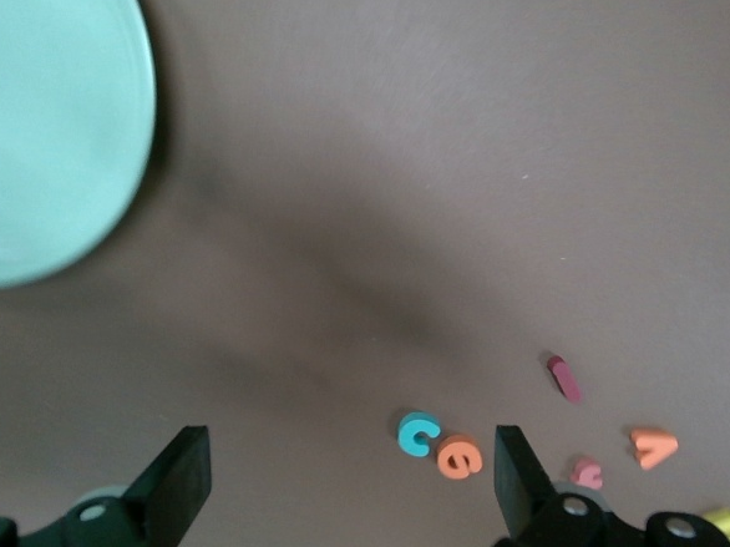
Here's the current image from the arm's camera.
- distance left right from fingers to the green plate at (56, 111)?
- Left 14.9 cm.
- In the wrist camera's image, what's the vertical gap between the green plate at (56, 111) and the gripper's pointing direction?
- Up 12.5 cm.
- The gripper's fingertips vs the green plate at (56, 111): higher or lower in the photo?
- Lower.
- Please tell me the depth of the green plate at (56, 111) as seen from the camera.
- 23.3 cm.
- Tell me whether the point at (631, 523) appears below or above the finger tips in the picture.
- Below.
